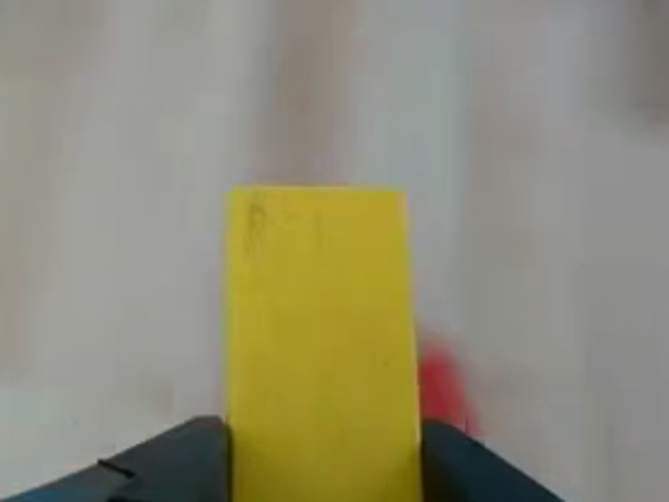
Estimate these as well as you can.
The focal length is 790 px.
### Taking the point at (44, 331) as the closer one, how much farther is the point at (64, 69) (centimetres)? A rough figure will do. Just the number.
6

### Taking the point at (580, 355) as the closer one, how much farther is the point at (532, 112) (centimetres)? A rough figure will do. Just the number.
5

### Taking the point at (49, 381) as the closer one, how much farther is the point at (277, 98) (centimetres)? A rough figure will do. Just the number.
5

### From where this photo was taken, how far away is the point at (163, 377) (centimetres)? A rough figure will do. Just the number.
27

